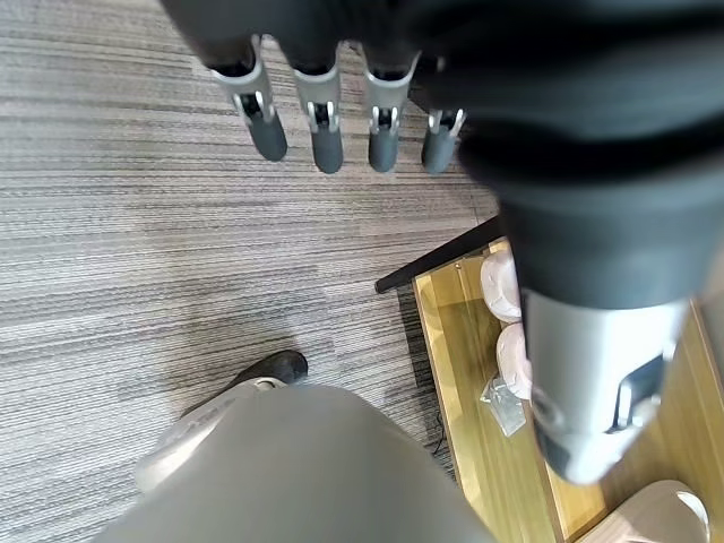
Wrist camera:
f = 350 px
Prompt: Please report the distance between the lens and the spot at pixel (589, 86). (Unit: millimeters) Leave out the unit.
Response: 50

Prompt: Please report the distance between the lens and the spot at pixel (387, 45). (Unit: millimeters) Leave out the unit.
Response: 66

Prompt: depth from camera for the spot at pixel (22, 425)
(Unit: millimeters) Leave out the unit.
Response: 429

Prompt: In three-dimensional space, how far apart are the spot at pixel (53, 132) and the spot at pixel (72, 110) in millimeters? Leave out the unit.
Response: 44

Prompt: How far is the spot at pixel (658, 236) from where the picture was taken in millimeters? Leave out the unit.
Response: 59

